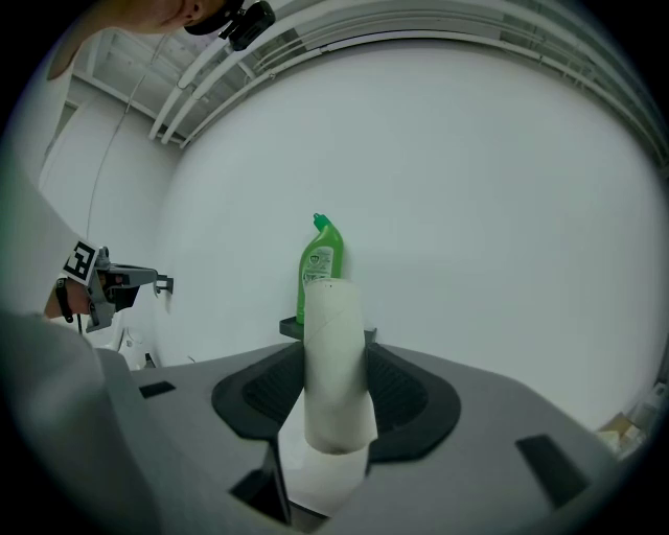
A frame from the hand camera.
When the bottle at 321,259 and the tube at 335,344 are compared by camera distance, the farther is the bottle.
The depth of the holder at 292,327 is 11 inches.
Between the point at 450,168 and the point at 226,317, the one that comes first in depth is the point at 450,168.
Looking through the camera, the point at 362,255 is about 13 inches away.
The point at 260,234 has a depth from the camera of 17 inches.
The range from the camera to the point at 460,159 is 11 inches.
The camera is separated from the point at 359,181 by 14 inches.
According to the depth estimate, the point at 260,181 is 19 inches from the camera.
